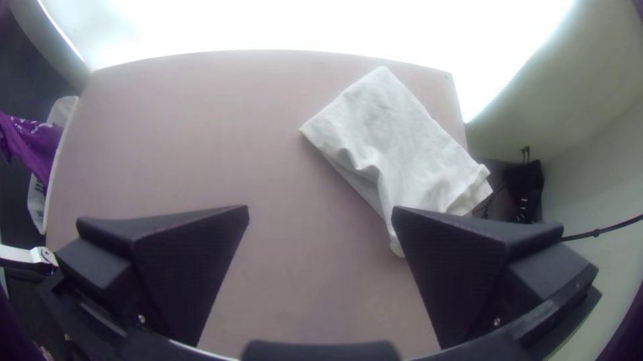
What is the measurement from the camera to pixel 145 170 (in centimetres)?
37.7

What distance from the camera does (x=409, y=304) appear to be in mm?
297

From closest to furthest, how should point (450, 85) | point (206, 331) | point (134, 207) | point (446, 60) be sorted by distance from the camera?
point (206, 331) < point (134, 207) < point (450, 85) < point (446, 60)

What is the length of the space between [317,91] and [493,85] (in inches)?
25.11

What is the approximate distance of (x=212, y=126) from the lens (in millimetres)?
411

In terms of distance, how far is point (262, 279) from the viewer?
0.32 m

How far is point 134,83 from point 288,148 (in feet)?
1.69

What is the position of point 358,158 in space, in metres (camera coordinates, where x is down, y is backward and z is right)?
(0.007, -0.338, 0.054)

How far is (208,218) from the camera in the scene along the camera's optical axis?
64mm

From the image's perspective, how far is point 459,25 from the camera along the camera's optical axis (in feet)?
1.48

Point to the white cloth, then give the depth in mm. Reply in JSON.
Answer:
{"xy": [402, 141], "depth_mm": 343}

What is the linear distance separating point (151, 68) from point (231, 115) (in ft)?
1.15

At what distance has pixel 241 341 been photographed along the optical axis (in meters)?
0.27

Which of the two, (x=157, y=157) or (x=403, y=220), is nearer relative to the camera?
(x=403, y=220)

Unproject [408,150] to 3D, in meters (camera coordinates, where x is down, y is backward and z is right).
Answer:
(-0.005, -0.338, 0.132)

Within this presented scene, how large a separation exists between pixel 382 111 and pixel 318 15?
1.109ft

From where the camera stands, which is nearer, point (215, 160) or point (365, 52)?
point (215, 160)

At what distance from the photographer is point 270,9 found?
0.50 metres
